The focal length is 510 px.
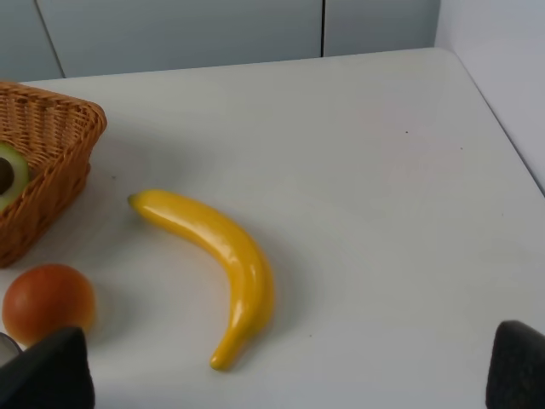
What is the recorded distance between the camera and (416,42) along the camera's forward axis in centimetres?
81.6

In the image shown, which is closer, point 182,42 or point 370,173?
point 370,173

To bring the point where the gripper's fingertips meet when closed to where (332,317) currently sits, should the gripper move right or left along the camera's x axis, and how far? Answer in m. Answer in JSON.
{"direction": "right", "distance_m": 0.046}

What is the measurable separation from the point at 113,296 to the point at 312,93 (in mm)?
341

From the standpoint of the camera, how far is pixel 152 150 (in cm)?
56.5

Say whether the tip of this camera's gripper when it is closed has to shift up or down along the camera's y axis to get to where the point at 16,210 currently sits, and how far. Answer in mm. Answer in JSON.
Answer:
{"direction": "up", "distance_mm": 28}

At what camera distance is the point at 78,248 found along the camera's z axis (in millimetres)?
475

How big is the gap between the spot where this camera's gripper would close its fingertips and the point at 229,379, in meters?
0.29

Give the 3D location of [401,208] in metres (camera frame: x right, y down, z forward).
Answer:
(0.126, 0.000, 0.496)

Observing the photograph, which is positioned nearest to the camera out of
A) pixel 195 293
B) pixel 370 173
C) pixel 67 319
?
pixel 67 319

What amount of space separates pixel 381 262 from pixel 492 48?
1.077 ft

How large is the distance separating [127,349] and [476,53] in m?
0.54

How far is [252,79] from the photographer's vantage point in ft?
2.14

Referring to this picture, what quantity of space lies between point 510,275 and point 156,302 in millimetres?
301

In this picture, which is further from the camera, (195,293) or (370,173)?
(370,173)

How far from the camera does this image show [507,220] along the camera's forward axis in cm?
48.2

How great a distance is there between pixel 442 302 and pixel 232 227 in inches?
7.30

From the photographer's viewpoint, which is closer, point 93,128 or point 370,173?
point 93,128

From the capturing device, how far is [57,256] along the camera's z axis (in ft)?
1.54

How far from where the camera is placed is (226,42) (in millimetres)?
805

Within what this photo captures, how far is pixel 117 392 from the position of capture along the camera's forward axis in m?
0.38

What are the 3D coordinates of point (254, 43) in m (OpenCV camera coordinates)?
(-0.026, -0.258, 0.809)

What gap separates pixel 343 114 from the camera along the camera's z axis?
1.964 feet

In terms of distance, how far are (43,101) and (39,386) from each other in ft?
1.58

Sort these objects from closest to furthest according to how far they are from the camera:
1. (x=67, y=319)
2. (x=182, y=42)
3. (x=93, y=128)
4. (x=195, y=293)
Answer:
(x=67, y=319), (x=195, y=293), (x=93, y=128), (x=182, y=42)

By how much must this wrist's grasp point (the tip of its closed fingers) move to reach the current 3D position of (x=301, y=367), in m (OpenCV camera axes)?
(0.019, 0.090, 0.271)

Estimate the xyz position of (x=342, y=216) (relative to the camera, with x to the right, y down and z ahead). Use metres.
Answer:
(0.069, 0.008, 0.492)
